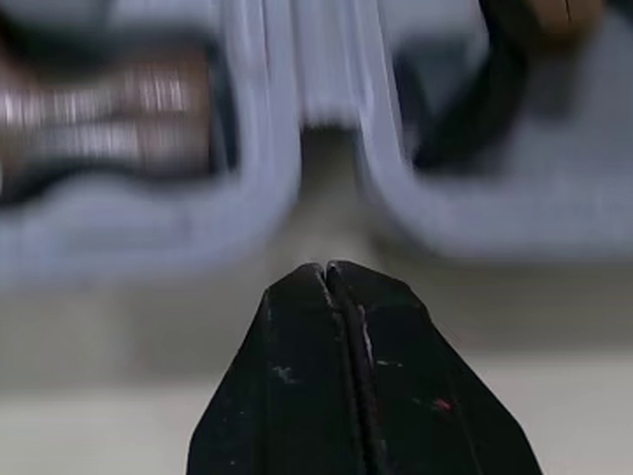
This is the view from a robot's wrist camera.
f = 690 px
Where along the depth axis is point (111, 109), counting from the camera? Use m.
0.085
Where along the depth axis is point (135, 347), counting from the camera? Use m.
0.087
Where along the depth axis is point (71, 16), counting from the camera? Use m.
0.090
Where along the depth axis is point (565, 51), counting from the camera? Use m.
0.101
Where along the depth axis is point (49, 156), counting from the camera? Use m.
0.081
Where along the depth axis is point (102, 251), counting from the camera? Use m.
0.080
